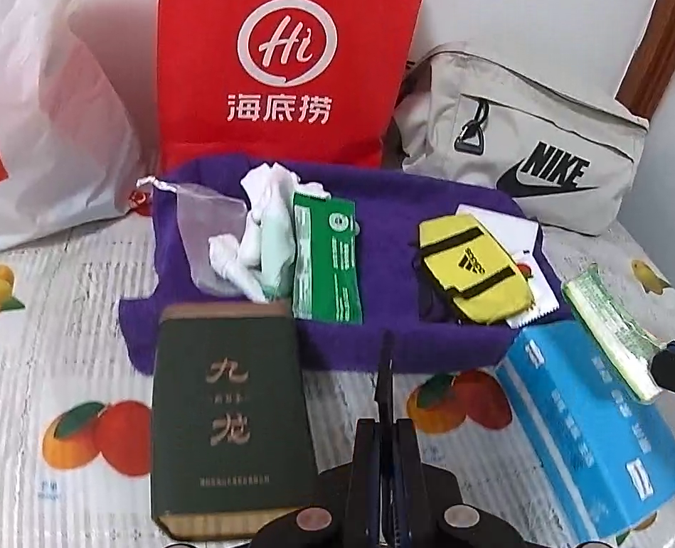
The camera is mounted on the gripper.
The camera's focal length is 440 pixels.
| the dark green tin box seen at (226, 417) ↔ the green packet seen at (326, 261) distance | 173 millimeters |
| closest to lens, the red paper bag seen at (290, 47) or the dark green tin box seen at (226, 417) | the dark green tin box |
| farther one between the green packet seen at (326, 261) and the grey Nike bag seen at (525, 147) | the grey Nike bag |
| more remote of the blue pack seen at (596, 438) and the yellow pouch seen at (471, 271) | the yellow pouch |
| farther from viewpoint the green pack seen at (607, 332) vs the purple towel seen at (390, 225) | the purple towel |
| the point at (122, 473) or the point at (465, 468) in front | the point at (122, 473) |
